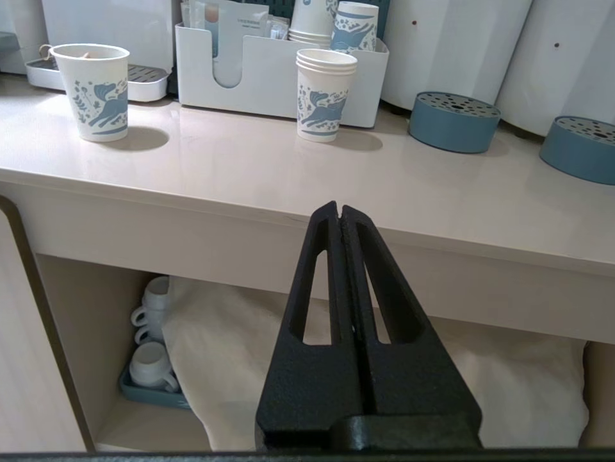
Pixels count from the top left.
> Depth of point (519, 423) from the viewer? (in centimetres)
Depth: 65.5 cm.
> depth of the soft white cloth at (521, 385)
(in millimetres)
About 640 mm.
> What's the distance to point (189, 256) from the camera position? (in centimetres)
42.4 cm or so.
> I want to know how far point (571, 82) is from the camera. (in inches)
Estimated at 22.9 in.
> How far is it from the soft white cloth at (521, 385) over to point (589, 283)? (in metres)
0.320 m
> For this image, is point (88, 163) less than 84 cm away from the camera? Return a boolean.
true
